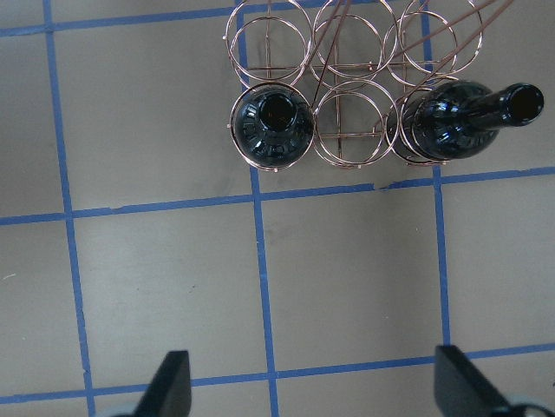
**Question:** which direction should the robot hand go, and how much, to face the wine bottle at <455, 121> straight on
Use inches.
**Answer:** right 5, up 5

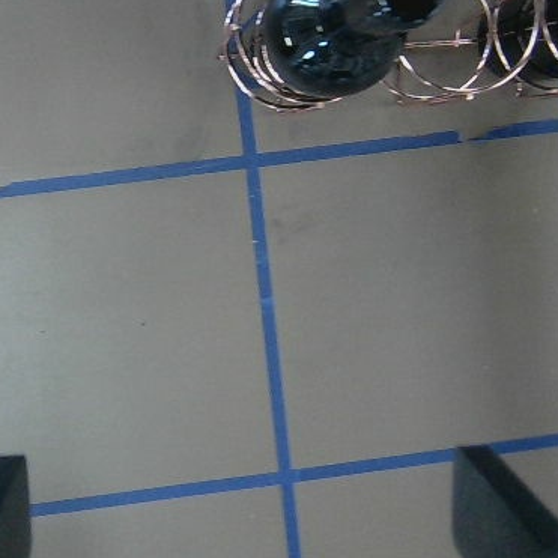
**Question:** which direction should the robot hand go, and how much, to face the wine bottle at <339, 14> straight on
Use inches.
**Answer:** right 2, up 5

